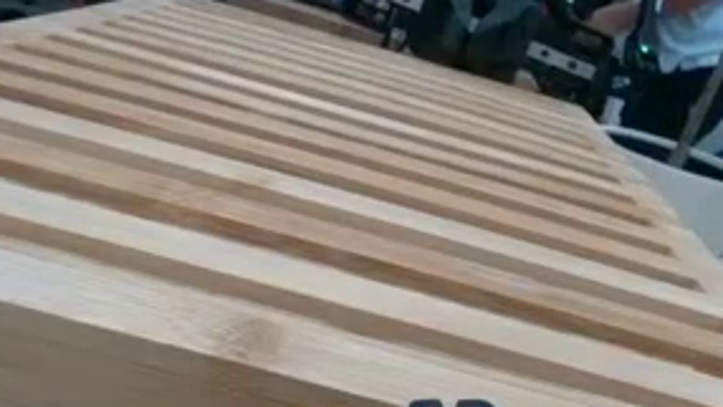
Prompt: distance camera pixel column 314, row 324
Round it.
Response: 15 centimetres

Prompt: What's the range from the camera to pixel column 188, row 29? Round it.
Response: 40 centimetres

Prompt: Quick check: how far is pixel column 137, row 322 from pixel column 188, row 29? Round it.
Response: 28 centimetres

Prompt: What's the range from the camera to pixel column 112, row 360? Round it.
Response: 13 centimetres

